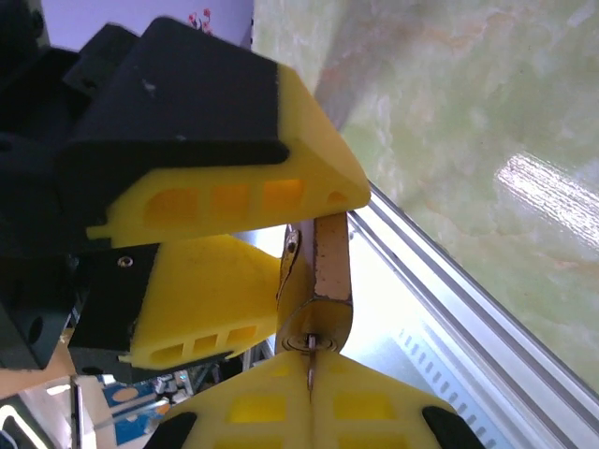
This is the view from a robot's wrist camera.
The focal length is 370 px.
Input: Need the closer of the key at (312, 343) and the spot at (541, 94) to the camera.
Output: the key at (312, 343)
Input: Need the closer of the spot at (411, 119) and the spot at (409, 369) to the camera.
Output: the spot at (411, 119)
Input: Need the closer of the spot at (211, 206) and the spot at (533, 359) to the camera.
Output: the spot at (211, 206)
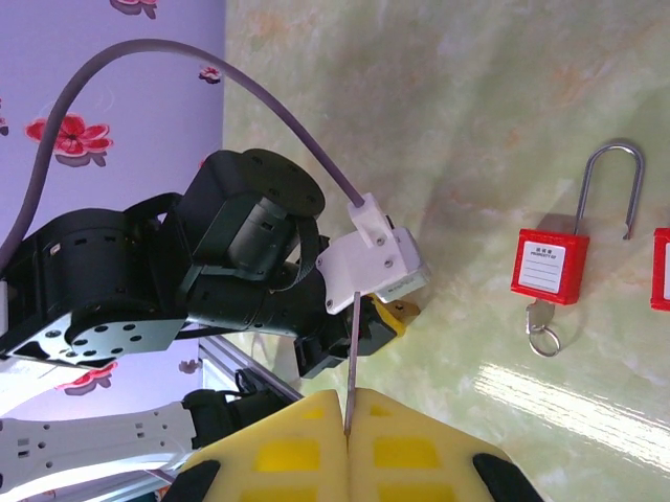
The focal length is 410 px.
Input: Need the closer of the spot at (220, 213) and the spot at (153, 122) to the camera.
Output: the spot at (220, 213)
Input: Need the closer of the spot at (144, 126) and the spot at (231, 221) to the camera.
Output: the spot at (231, 221)
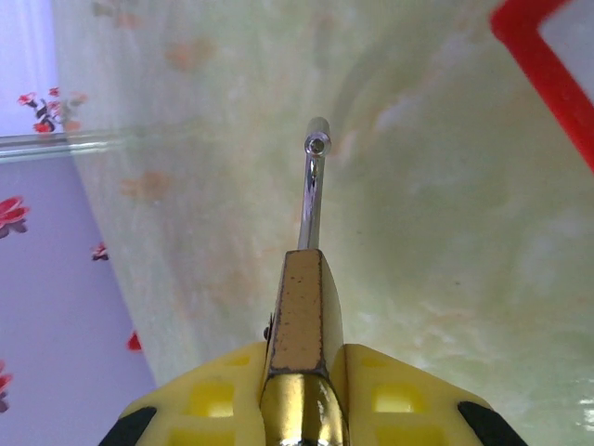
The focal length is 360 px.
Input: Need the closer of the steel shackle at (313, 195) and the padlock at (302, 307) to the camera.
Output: the padlock
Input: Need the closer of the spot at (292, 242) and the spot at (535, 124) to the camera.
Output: the spot at (535, 124)
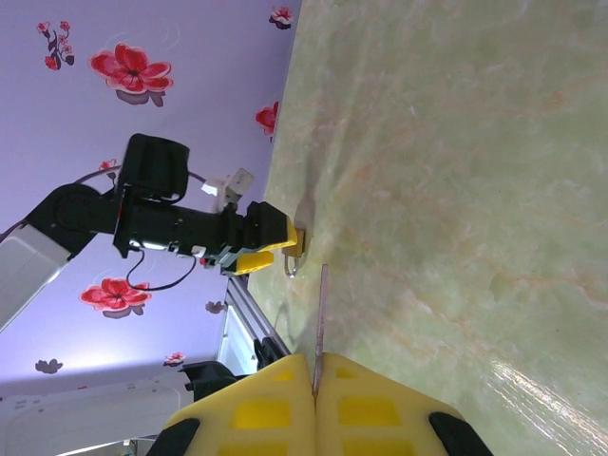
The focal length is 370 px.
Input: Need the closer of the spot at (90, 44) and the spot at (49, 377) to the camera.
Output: the spot at (90, 44)
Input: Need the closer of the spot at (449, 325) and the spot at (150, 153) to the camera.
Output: the spot at (449, 325)
